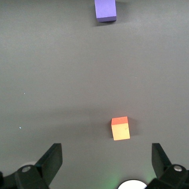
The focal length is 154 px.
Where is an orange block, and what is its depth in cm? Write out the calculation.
Position in the image: (120, 128)
Endpoints: (118, 117), (121, 139)
Apparent size = √((121 - 118)² + (139 - 117)²) = 22 px
Physical size ≈ 8.5 cm
Distance = focal length · physical size / apparent size = 154 · 8.5 / 22 = 59.5 cm
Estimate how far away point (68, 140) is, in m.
0.634
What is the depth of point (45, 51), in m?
0.548
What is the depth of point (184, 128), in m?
0.606
